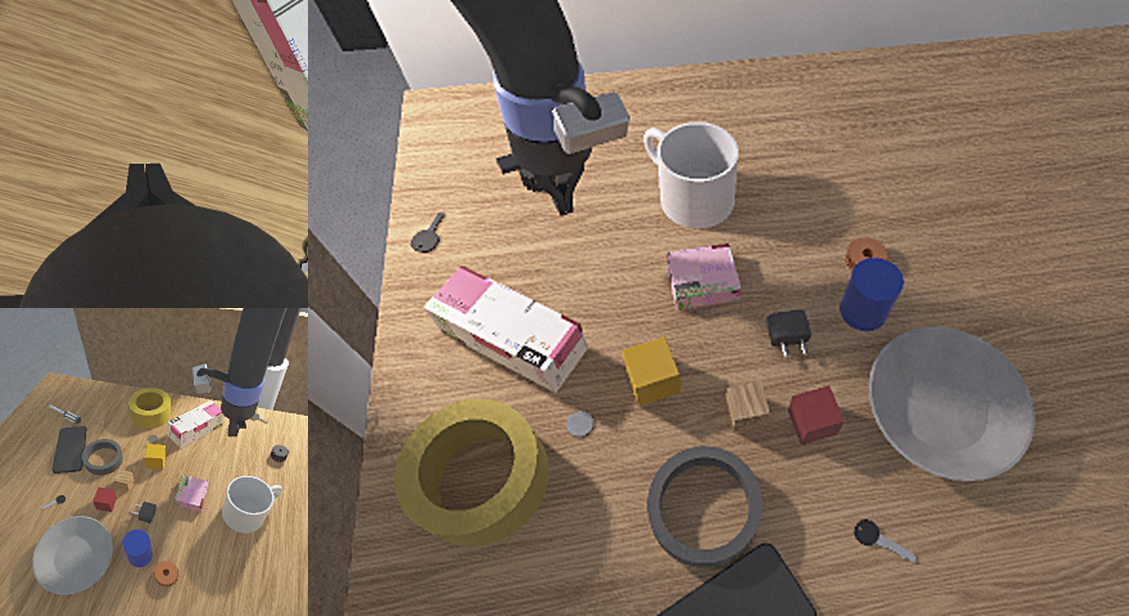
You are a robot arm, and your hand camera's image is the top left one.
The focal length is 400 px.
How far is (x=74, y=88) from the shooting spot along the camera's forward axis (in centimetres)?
22.9

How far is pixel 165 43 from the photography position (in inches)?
8.93

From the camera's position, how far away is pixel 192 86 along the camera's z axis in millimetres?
239

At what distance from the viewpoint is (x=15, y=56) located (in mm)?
217

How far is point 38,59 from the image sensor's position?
0.219 metres

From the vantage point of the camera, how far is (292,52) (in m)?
0.190

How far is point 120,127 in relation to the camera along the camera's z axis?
0.796ft

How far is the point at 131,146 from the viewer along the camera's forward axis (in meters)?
0.248

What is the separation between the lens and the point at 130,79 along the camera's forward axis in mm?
232
